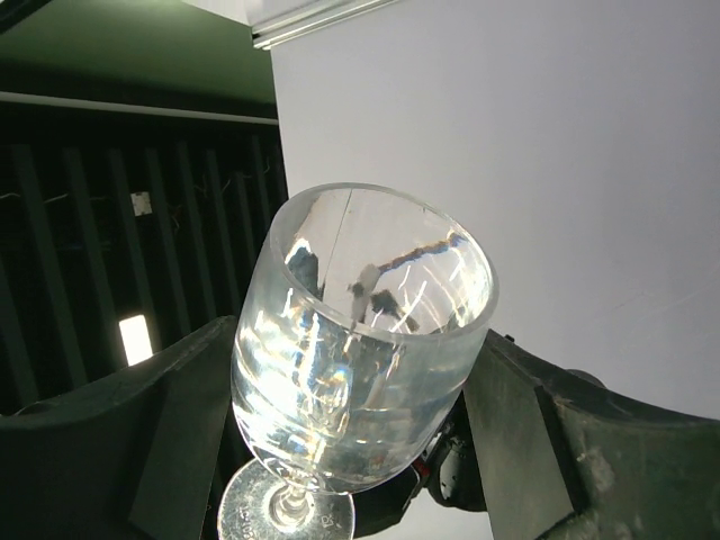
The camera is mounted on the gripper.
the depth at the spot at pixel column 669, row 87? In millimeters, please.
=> 479 mm
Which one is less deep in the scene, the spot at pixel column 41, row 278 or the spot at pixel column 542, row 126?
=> The spot at pixel column 542, row 126
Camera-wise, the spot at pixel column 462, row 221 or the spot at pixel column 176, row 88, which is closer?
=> The spot at pixel column 462, row 221
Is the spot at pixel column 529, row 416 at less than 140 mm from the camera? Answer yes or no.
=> Yes
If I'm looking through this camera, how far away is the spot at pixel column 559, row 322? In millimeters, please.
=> 611 mm
